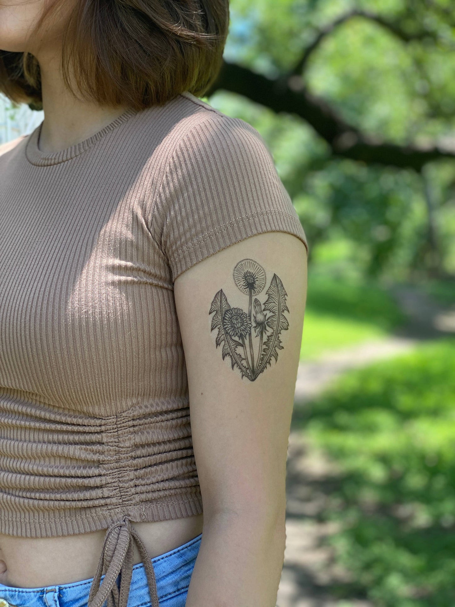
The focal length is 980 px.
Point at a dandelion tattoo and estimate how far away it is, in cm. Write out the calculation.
Position in the image: (245, 323)
Endpoints: (247, 377), (255, 261)
Size in the image = sqrt((255 - 247)^2 + (377 - 261)^2) = 116 px
True size: about 9.6 cm
Depth = focal length * true size / size in the image = 980 * 9.6 / 116 = 81.1 cm
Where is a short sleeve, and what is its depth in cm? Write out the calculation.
Position in the image: (219, 192)
Endpoints: (170, 266), (259, 135)
Size in the image = sqrt((259 - 170)^2 + (266 - 135)^2) = 158 px
True size: about 13.0 cm
Depth = focal length * true size / size in the image = 980 * 13.0 / 158 = 80.6 cm
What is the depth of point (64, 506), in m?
0.833
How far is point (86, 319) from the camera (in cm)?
80.8
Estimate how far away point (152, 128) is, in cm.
88.0
